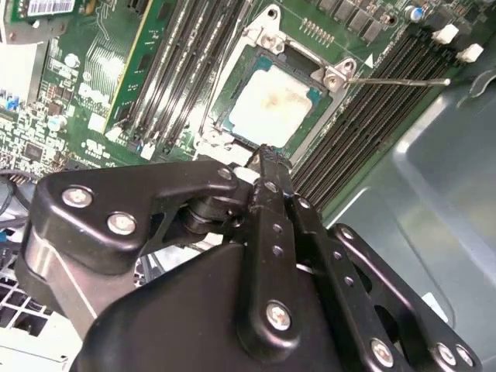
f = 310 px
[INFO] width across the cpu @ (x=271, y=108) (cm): 4.3
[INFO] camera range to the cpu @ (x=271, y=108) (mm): 194
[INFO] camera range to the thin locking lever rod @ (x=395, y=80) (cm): 18.8
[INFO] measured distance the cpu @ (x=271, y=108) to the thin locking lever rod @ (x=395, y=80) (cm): 7.8
